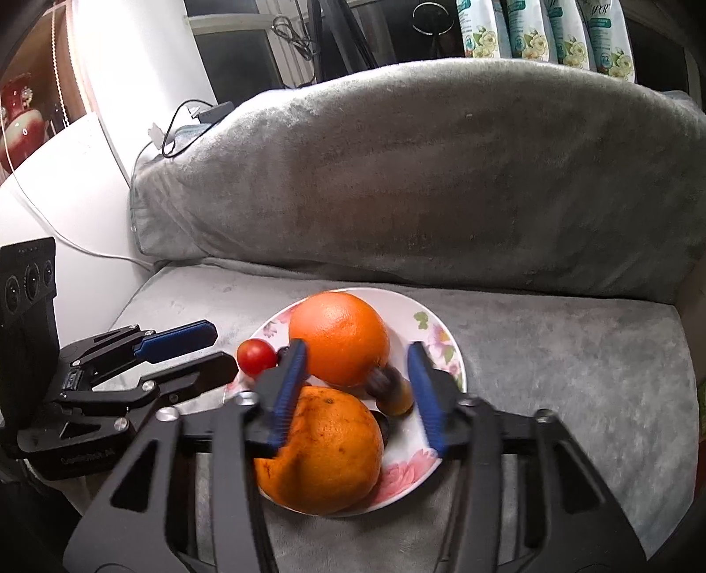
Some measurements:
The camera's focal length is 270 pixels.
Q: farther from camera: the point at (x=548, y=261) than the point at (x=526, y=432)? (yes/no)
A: yes
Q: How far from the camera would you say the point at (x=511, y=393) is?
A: about 157mm
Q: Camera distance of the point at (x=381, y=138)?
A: about 179mm
